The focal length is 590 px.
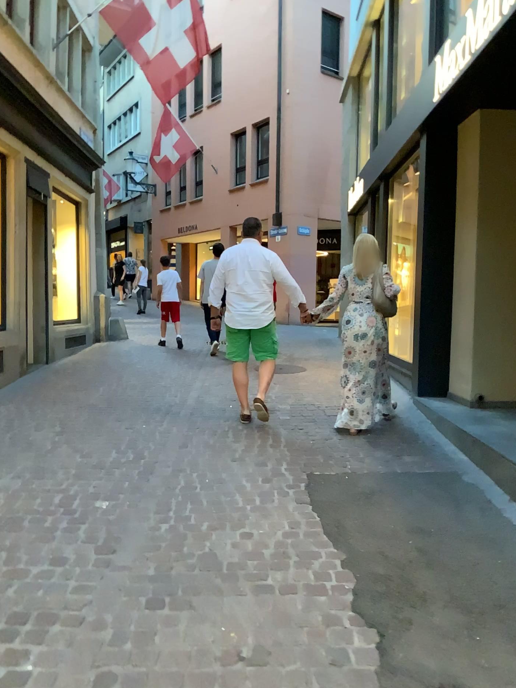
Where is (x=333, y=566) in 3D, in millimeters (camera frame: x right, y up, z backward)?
(342, -1001, -2652)

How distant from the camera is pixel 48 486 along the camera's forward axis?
140 inches

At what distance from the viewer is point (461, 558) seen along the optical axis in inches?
108

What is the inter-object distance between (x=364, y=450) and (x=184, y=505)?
161cm

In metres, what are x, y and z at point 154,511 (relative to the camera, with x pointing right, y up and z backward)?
(-0.57, -0.92, -3.24)

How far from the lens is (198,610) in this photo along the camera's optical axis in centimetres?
231

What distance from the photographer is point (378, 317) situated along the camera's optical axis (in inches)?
191

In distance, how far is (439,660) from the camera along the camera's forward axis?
202 cm

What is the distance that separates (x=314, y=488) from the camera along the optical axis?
359 cm

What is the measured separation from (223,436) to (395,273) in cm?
197

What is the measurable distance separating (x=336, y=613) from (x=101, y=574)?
3.37 feet

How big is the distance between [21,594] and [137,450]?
1.91m

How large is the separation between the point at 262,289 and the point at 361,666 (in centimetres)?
338

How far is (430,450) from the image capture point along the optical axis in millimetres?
4392

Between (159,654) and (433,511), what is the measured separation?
1796mm

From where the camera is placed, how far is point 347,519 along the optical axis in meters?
3.16

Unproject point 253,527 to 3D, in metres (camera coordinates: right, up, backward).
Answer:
(-0.02, -0.95, -3.04)

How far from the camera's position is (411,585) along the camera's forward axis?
2.49 meters
